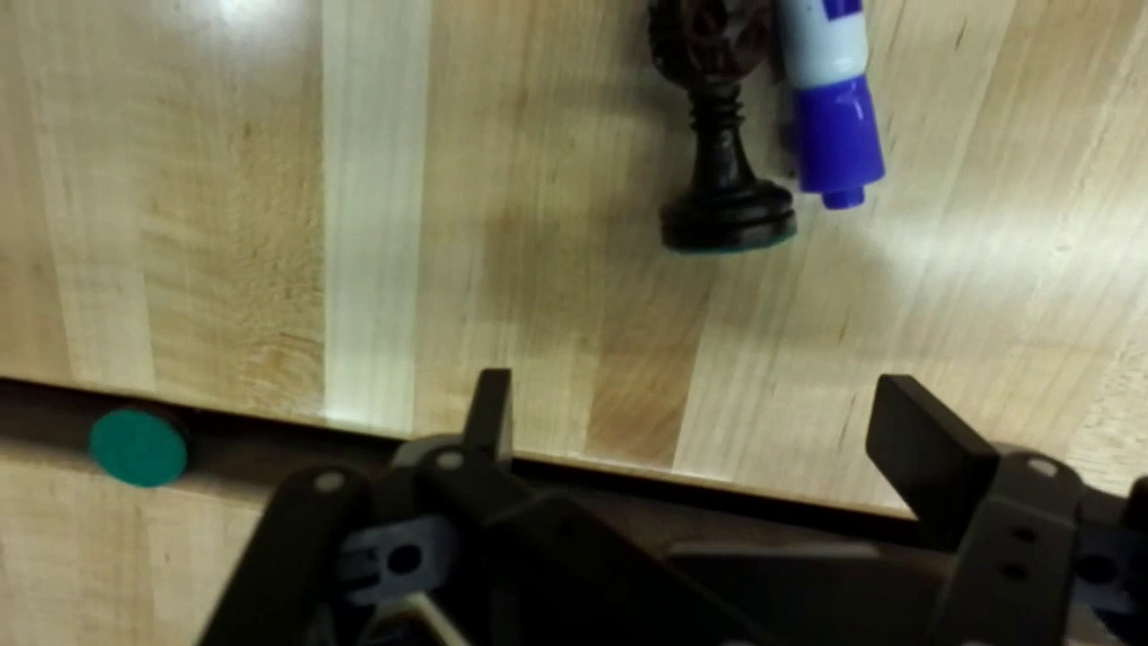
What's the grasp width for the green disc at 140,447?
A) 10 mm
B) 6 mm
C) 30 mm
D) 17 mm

C

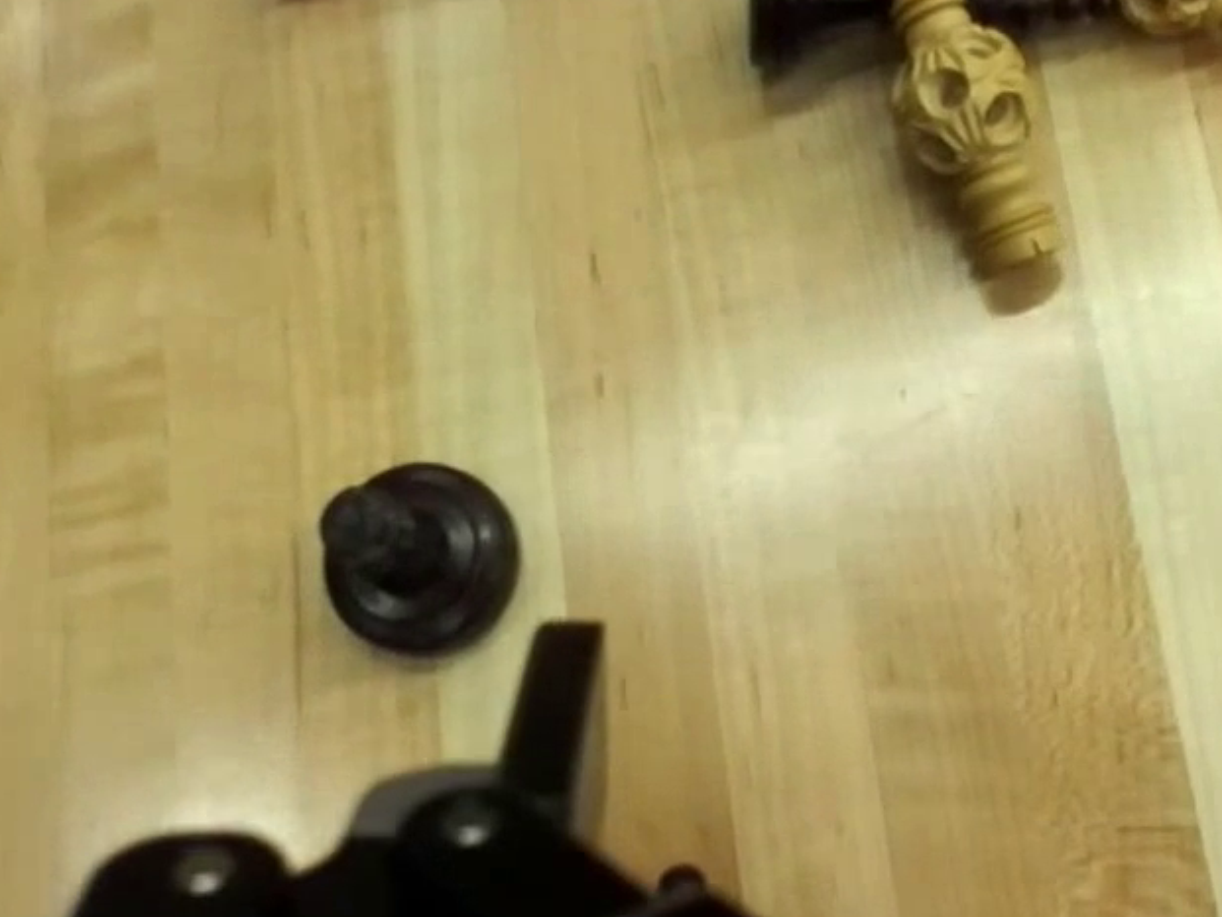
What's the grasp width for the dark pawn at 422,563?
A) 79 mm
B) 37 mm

B

